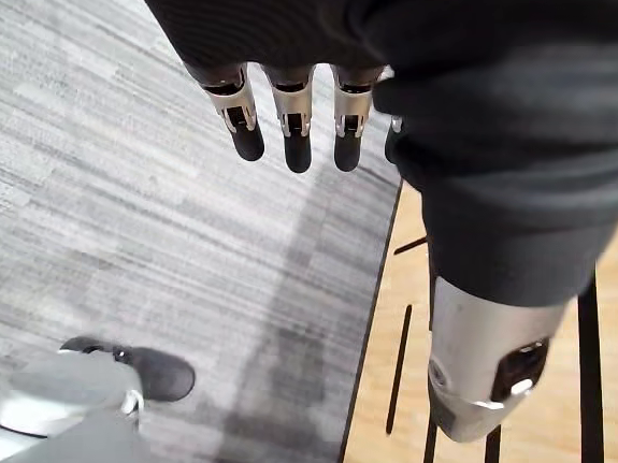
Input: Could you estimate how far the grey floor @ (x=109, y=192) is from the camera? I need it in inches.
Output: 23.4 inches
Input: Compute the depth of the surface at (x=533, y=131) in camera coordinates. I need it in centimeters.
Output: 4.6 centimeters
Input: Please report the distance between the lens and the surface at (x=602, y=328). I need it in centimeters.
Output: 28.2 centimeters
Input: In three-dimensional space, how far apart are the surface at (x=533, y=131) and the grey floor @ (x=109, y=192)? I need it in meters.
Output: 0.668 meters
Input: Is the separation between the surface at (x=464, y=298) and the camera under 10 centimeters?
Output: yes
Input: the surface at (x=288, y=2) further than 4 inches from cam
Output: no
